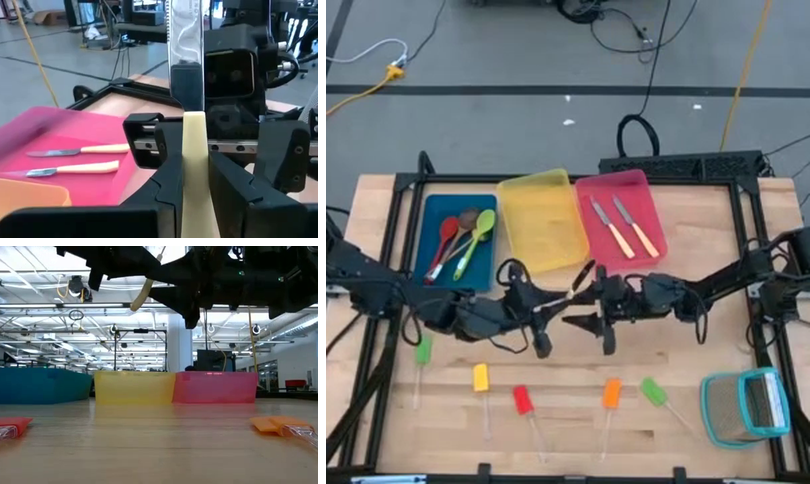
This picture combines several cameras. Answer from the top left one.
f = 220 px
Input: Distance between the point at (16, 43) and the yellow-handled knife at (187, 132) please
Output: My estimate is 5601 millimeters.
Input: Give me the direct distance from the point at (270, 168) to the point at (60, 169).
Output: About 375 millimeters apart.
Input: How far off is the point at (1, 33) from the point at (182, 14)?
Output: Roughly 6312 millimeters in a straight line.
